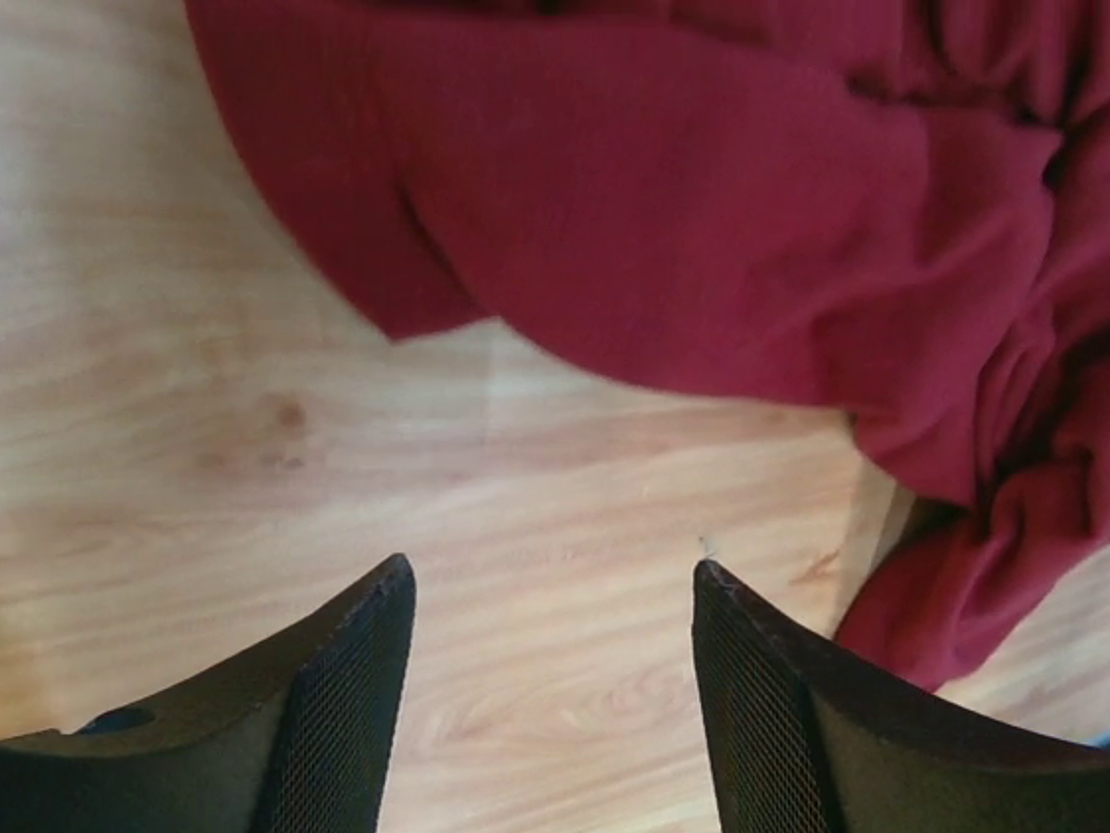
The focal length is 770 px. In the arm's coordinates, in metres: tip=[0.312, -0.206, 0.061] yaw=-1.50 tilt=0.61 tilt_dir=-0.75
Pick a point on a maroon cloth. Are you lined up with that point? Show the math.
Maroon cloth: pixel (891, 212)
Where the gripper would land if lowered straight down: (456, 479)
Gap right in the picture ≈ 0.097 m
Gap up in the picture ≈ 0.061 m
Picture right, in the arm's axes = (cos(yaw), sin(yaw)) = (cos(-1.50), sin(-1.50)) = (0.071, -0.997)
Picture up, in the arm's axes = (-sin(yaw), cos(yaw)) = (0.997, 0.071)
Move = gap right * picture right + gap up * picture up = 0.097 * (0.071, -0.997) + 0.061 * (0.997, 0.071) = (0.068, -0.092) m
Target = tip + move = (0.312, -0.206) + (0.068, -0.092) = (0.380, -0.298) m
Length of the move = sqrt(0.068^2 + (-0.092)^2) = 0.114 m
Lined up (within 0.02 m)? 0.114 >= 0.02, so no
